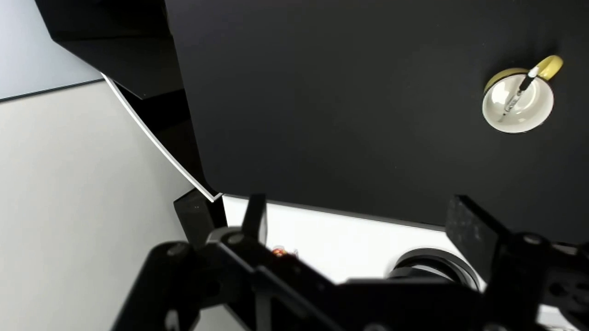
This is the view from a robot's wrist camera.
Compute the depth of the spot at pixel <14, 234> in camera coordinates. Reply in plain English. Its depth is about 45.8 in.
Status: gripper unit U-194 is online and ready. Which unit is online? Unit U-194 is online.
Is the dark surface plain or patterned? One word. Plain
what depth is the pen at <526, 84> at
Reply in plain English. Estimated at 19.7 in.
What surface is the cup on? A plain black surface
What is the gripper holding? Nothing visible
Could you tell me how far apart the spot at <92, 193> and the spot at pixel <565, 79> really are? Reply in plain English. Around 60.3 in.
